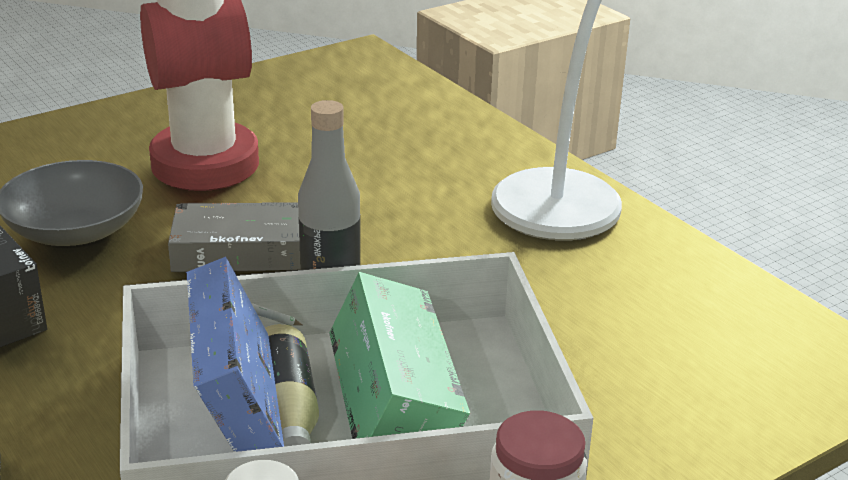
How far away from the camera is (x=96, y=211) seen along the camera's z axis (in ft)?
4.70

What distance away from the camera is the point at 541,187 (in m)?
1.47

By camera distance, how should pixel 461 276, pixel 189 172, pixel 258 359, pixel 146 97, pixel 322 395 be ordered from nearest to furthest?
pixel 258 359
pixel 322 395
pixel 461 276
pixel 189 172
pixel 146 97

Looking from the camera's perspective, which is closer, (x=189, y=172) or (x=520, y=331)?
(x=520, y=331)

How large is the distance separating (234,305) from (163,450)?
0.498 ft

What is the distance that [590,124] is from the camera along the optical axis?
3.21 meters

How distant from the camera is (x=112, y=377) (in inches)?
46.40

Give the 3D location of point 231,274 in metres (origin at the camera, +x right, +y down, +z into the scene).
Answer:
(-0.167, 0.030, 1.084)

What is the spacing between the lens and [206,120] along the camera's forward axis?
1.47 m

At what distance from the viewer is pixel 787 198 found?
310.2cm

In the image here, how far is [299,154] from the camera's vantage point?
1.57 metres

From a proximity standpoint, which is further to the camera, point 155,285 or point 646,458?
point 155,285

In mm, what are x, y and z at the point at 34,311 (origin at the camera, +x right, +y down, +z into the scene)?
(-381, 70, 1221)

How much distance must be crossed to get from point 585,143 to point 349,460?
2.32m

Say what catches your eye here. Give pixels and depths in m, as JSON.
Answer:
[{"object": "bowl", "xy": [70, 201], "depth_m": 1.444}, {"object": "box", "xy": [394, 361], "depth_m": 1.054}]

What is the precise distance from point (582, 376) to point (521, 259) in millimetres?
212

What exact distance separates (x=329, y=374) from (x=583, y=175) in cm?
47.1

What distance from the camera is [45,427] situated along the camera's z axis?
3.659 feet
